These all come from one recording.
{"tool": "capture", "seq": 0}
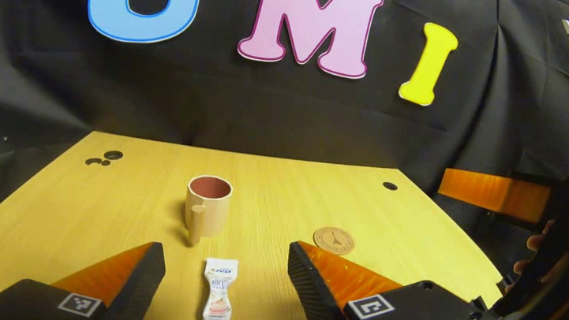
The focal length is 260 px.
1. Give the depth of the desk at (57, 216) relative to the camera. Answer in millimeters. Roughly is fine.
312 millimetres.
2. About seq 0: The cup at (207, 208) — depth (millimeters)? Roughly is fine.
389 millimetres.
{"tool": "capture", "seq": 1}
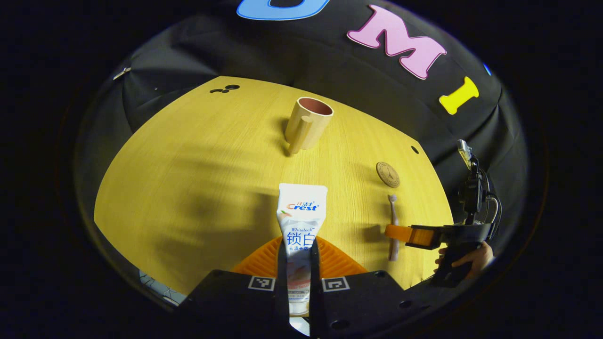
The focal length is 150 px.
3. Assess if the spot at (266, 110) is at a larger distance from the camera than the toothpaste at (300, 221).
Yes.
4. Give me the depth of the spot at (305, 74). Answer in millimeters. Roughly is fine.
451 millimetres.
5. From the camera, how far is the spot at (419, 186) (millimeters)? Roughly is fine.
378 millimetres.
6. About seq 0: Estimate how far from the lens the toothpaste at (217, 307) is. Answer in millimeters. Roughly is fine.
267 millimetres.
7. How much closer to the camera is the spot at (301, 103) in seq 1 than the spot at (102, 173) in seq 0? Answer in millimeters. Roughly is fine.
203 millimetres.
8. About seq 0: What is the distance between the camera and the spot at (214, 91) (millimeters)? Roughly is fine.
642 millimetres.
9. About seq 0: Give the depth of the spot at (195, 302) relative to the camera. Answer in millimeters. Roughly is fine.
286 millimetres.
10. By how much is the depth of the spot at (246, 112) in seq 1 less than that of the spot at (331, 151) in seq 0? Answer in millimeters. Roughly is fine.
508 millimetres.
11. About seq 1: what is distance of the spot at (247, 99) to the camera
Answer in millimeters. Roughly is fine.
364 millimetres.
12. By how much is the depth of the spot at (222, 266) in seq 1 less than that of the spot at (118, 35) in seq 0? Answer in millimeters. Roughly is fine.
311 millimetres.
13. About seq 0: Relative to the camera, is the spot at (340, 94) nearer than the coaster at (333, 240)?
No.
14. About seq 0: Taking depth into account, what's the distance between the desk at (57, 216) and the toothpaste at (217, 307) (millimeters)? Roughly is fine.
343 millimetres.
